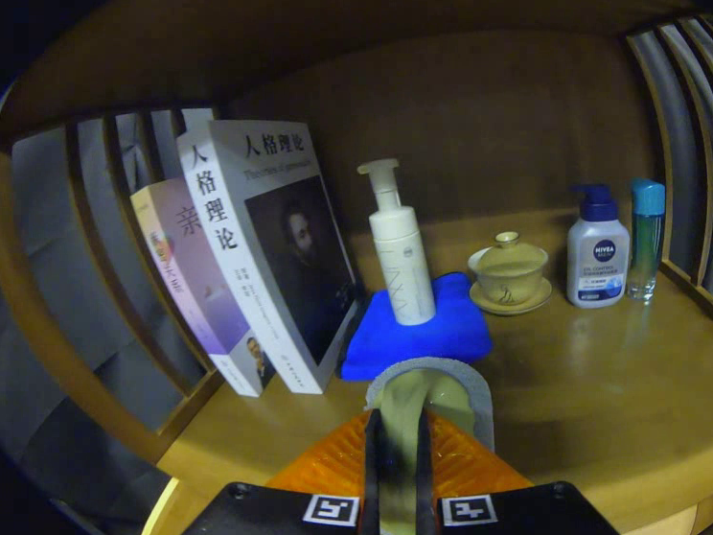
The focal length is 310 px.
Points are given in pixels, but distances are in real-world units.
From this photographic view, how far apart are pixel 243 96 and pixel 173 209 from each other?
0.809ft

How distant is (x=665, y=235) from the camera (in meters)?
0.23

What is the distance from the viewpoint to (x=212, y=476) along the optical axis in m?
0.18

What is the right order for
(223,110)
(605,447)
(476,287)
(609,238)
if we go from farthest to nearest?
1. (223,110)
2. (476,287)
3. (609,238)
4. (605,447)

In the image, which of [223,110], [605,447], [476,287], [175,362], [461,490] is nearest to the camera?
[461,490]

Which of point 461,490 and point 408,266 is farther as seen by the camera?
point 408,266

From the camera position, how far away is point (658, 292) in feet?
0.73

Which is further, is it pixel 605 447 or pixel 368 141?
pixel 368 141

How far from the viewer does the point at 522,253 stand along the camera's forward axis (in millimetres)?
270

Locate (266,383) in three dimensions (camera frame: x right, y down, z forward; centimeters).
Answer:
(-9.5, 13.2, 29.0)

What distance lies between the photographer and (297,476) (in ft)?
0.26

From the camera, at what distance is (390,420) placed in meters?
0.12

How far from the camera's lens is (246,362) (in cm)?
27.2

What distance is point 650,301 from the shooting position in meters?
0.22

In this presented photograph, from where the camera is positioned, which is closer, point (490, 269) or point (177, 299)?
point (177, 299)

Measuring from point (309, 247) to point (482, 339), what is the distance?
0.18 metres

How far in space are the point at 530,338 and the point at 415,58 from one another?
35.8cm

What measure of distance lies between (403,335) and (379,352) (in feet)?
0.10

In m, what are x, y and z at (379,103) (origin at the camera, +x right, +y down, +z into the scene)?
(0.017, -0.213, 0.309)

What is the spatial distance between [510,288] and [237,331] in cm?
25.6

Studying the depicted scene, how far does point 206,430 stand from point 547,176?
0.47 m

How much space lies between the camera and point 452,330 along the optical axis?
25.5cm

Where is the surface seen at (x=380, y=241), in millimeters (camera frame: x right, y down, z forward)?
(21, -27, 279)
